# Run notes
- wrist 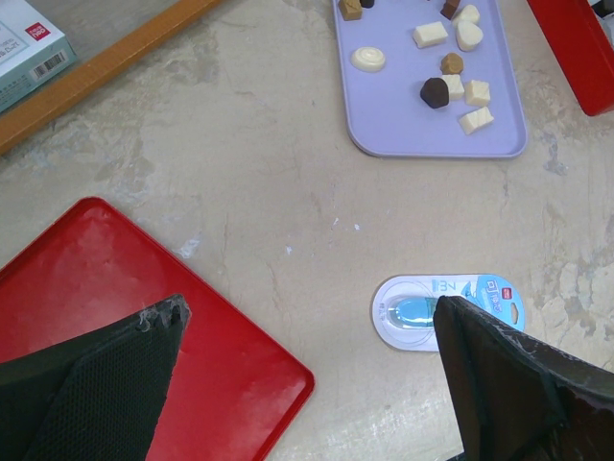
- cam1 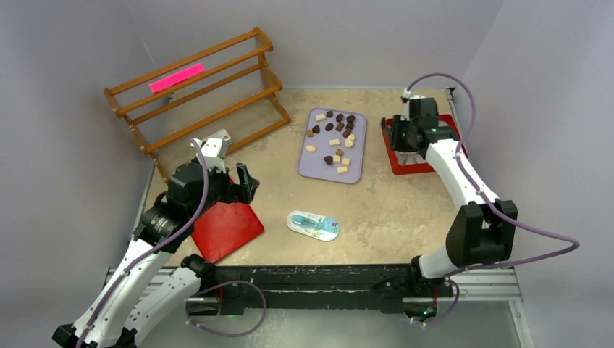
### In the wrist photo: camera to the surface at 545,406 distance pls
Approximately 78 millimetres.

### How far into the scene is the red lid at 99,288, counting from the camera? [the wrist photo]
Roughly 343 millimetres.

